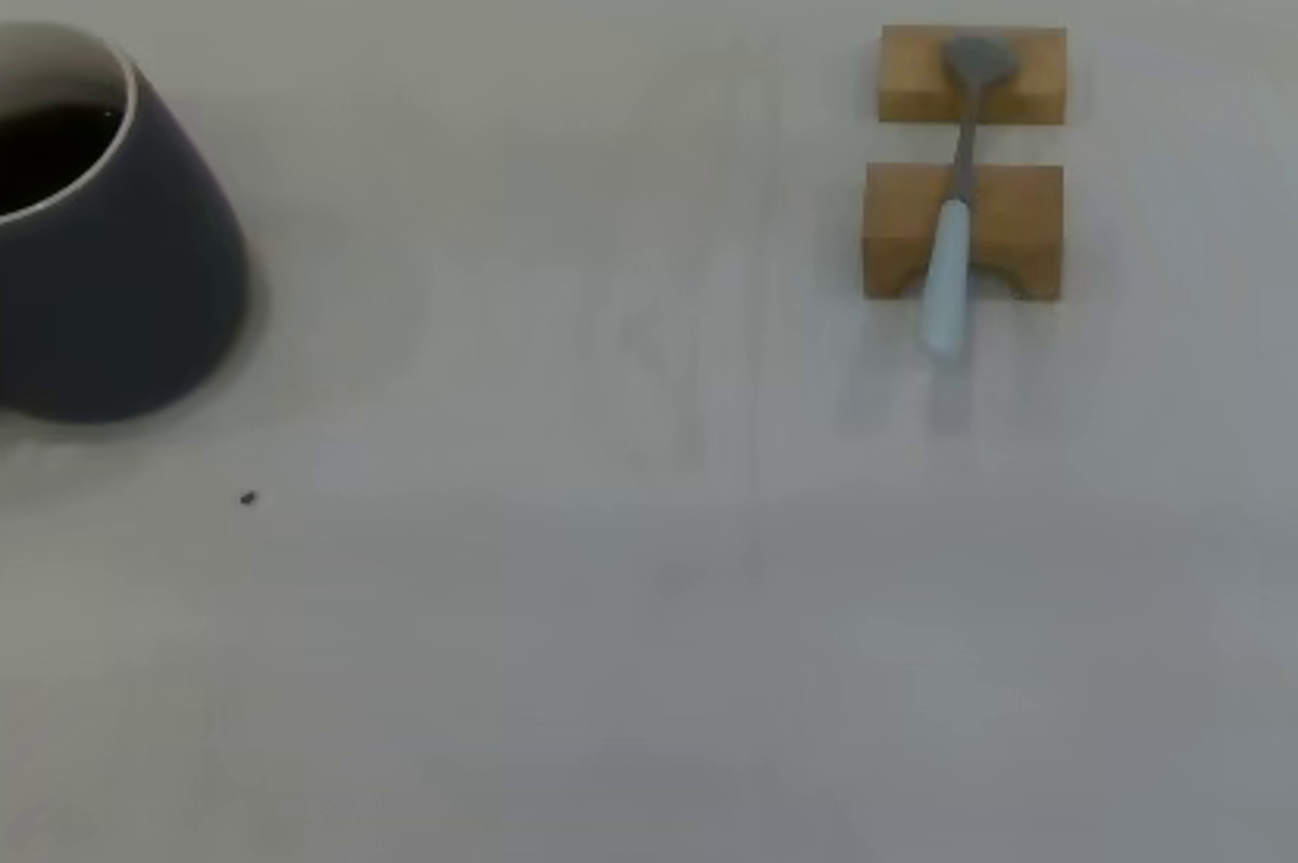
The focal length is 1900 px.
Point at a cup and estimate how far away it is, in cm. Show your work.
Pixel: (92, 264)
Opposite edges: (78, 32), (78, 423)
Apparent size = 423 - 32 = 391 px
Real size ≈ 11.1 cm
Depth = focal length × real size / apparent size = 1900 × 11.1 / 391 = 53.9 cm
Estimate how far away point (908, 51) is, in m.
0.632
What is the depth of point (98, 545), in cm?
55.3
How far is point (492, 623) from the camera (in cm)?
53.7
